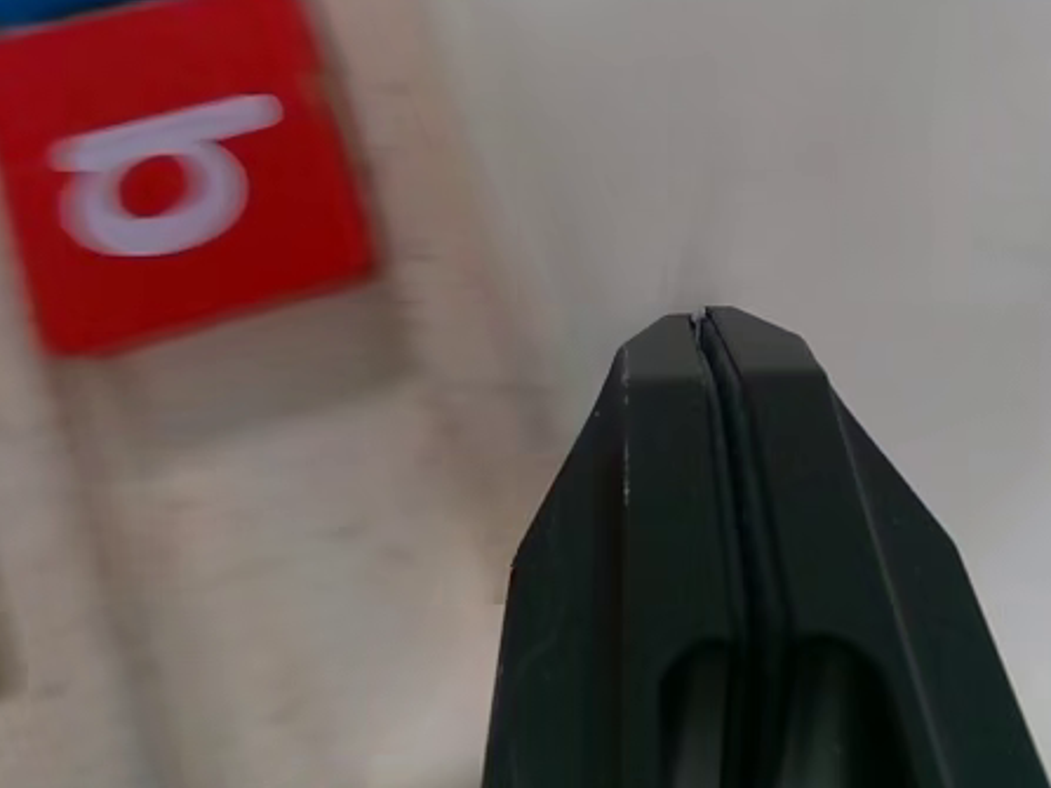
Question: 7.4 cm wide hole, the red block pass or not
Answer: Yes.

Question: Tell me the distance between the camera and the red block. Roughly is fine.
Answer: Approximately 9 cm.

